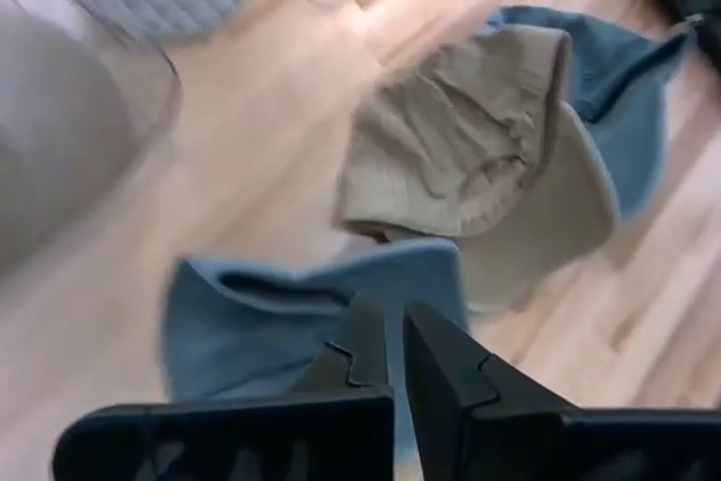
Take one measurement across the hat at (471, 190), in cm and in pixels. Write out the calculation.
True size ~ 23.4 cm
Endpoints: (432, 54), (505, 308)
Size in the image = sqrt((505 - 432)**2 + (308 - 54)**2) = 264 px
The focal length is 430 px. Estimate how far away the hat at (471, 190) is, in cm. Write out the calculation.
Depth = focal length * true size / size in the image = 430 * 23.4 / 264 = 38.1 cm
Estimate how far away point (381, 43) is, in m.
0.39
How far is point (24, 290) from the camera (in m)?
0.28
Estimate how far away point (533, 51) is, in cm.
31.1
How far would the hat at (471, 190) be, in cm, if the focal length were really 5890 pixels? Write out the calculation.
Depth = focal length * true size / size in the image = 5890 * 23.4 / 264 = 522.1 cm
